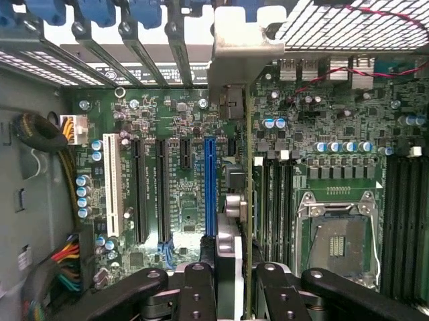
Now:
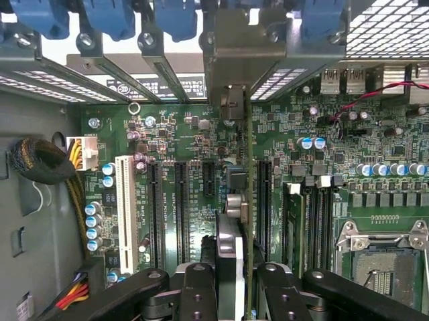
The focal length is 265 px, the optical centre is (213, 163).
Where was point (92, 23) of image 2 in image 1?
[83, 13]
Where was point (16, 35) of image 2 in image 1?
[25, 22]
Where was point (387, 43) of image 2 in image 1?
[324, 35]
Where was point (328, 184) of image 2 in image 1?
[287, 157]
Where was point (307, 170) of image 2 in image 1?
[271, 147]
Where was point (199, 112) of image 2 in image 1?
[177, 96]
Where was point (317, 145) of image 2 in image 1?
[278, 125]
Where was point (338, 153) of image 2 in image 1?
[297, 132]
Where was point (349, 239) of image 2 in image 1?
[307, 207]
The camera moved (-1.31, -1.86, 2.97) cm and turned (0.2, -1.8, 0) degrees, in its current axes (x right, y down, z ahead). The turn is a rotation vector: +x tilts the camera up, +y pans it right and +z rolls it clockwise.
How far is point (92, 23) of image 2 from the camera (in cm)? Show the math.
Same point in image 1: (83, 13)
Lens distortion: small
Without the rotation = (83, 13) rotated by (-0.2, 1.8, 0) degrees = (93, 16)
Shift in y = 16 − 23 = -7 px, too small to triangulate
Estimated depth ≈ 7.5 cm
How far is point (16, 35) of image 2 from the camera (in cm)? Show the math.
Same point in image 1: (25, 22)
Lens distortion: small
Without the rotation = (25, 22) rotated by (-0.2, 1.8, 0) degrees = (38, 26)
Shift in x = 38 − 16 = 22 px
Pixels from centre = 38 − 213 = -175 px
Depth = (focal length × move right − pixels from centre × move ahead) / shift = (265 × (-1.31) − (-175) × 2.97) / 22 = (-347.15 − (-519.75)) / 22 = 172.6 / 22 = 7.8 cm
